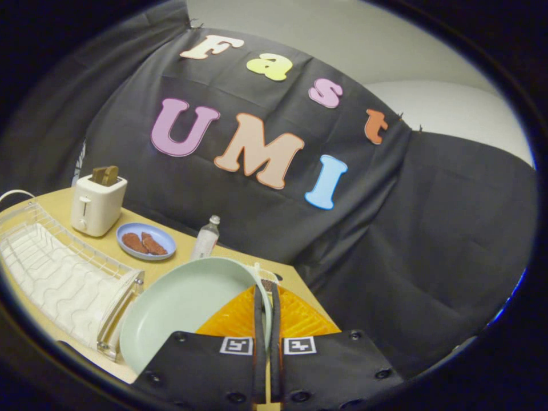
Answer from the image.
Operator: Which sits further from the lens, the spot at pixel [345, 137] or the spot at pixel [208, 234]?
Robot: the spot at pixel [345, 137]
Operator: Based on this photo, what's the distance between the spot at pixel [319, 158] and the spot at pixel [276, 237]?
Robot: ~50.0 centimeters
Operator: Looking at this photo, what's the depth of the spot at pixel [197, 100]?
Robot: ~70.9 centimeters
Operator: The spot at pixel [345, 137] to the spot at pixel [116, 177], how far?
Robot: ~108.9 centimeters
Operator: Where along the depth axis is the spot at pixel [319, 158], counting from the camera?
Robot: ~90.2 centimeters
Operator: Need depth of the spot at pixel [276, 237] from the camera.
Robot: ~89.7 centimeters
Operator: I'm trying to figure out if the spot at pixel [116, 177] or the spot at pixel [138, 132] is closer to the camera. Which?
Robot: the spot at pixel [116, 177]
